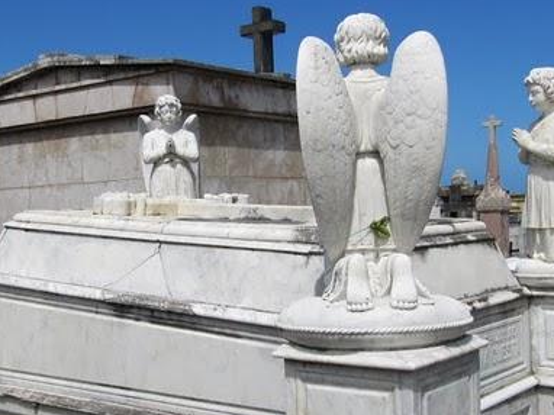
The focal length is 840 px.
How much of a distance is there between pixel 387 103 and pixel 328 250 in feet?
2.20

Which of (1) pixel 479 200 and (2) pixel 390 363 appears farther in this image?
(1) pixel 479 200

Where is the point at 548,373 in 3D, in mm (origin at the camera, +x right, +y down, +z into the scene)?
(1722, 1053, 5371)

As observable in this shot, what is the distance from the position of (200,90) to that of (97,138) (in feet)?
4.71

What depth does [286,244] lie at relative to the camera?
4.56 metres

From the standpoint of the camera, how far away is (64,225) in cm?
558

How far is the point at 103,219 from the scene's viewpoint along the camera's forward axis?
5500 millimetres

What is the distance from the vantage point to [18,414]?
17.8 ft

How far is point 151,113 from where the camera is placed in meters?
9.83

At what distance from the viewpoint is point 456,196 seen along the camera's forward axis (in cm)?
2436

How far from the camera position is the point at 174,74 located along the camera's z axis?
975 cm

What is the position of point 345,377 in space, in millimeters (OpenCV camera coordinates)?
(274, 678, 3348)

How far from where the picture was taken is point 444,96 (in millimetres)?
3367

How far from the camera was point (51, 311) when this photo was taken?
5.31 m

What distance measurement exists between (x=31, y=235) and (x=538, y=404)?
3.52 meters

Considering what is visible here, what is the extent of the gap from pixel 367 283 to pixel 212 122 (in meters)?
7.26

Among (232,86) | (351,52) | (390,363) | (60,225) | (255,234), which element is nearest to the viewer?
(390,363)

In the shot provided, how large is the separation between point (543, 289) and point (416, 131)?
2.40 metres

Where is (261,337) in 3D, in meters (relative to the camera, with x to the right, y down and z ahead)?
(-0.08, 0.68, 4.38)

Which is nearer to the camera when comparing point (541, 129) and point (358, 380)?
point (358, 380)

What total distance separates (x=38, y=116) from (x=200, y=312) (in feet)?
22.9

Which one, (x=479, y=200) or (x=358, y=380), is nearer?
(x=358, y=380)

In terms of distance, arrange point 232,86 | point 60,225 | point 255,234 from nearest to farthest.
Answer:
point 255,234
point 60,225
point 232,86
